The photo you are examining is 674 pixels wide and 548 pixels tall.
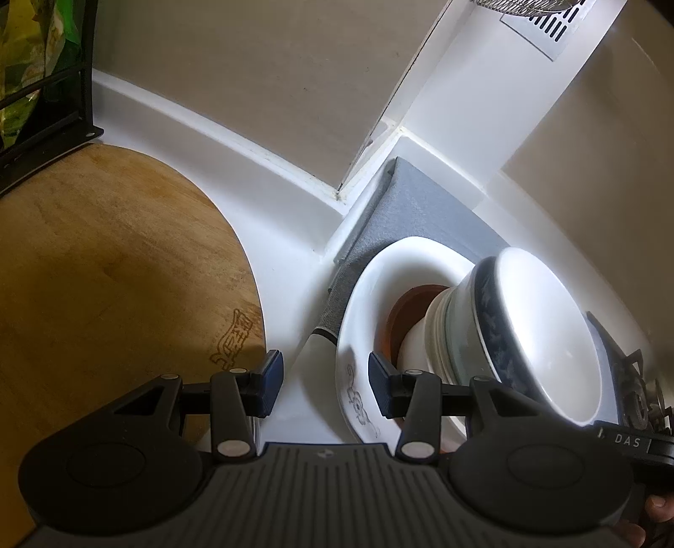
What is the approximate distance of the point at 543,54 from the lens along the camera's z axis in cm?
23.0

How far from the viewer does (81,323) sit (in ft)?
0.46

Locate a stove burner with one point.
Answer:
(640, 392)

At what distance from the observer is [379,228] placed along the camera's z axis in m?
0.29

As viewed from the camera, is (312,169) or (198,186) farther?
(198,186)

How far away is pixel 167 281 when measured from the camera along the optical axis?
0.591 ft

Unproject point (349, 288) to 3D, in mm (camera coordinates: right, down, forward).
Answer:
(15, 5, 244)

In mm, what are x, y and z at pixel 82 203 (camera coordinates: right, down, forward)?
(-189, -61, 180)

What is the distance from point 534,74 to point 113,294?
469 mm

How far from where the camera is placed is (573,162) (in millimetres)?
406

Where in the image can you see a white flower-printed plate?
(358, 329)

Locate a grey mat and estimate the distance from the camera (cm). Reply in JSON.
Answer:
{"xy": [421, 211], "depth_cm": 34.5}

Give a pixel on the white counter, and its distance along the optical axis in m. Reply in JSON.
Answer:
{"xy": [287, 236], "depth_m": 0.257}

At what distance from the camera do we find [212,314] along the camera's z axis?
18.2 centimetres

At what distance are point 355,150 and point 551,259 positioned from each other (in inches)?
20.60

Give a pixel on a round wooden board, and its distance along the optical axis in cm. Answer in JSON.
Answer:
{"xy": [105, 274], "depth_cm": 16.4}

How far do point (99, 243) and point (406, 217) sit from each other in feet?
0.93

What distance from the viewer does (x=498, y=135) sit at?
1.086 ft

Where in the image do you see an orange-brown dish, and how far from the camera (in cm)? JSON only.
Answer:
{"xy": [400, 312], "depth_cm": 21.7}

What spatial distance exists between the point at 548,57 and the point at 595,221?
1.220ft

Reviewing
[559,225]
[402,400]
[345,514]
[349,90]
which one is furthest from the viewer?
[559,225]

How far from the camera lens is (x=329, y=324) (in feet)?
0.72

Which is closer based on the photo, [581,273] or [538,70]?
[538,70]
